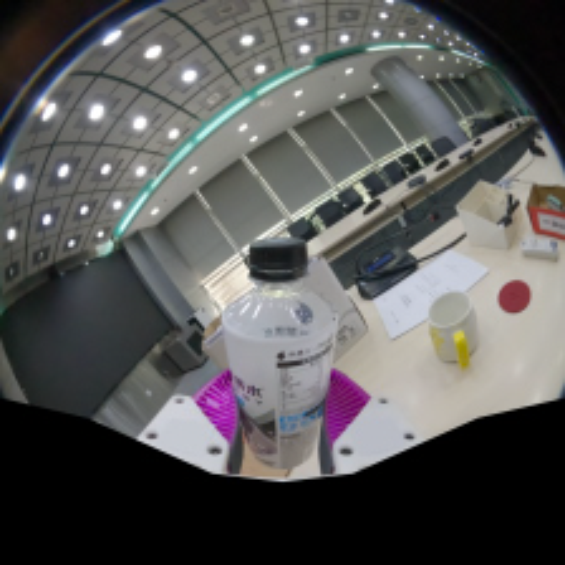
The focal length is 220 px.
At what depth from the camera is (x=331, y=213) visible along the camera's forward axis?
4.573m

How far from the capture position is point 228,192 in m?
4.920

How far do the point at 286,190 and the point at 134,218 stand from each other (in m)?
3.462

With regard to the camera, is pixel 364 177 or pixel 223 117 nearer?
pixel 223 117

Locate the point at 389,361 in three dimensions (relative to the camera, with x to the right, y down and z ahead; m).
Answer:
(0.204, 0.155, 0.369)

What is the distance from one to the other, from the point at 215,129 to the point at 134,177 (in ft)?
4.732

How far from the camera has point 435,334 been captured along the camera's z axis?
0.875ft

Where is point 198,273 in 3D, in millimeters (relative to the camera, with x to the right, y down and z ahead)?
(-2196, -196, 5349)

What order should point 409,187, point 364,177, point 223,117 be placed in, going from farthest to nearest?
point 364,177 → point 223,117 → point 409,187

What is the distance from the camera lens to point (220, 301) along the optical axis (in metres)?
5.514

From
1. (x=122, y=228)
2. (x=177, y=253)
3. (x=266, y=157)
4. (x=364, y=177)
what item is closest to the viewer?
(x=122, y=228)

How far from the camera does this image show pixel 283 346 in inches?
3.22

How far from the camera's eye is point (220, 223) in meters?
5.091

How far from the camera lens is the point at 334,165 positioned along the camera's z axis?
483.9 cm

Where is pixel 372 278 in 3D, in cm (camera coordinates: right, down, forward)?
(27.6, -0.8, 65.2)

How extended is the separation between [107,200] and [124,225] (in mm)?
1329

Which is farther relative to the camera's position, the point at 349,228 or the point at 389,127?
the point at 389,127

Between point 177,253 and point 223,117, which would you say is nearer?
point 223,117

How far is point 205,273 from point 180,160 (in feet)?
9.946

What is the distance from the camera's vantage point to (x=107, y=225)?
2.874m

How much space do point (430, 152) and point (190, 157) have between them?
19.808ft

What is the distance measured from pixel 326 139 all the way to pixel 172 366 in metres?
6.223

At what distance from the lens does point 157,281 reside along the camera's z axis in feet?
13.851
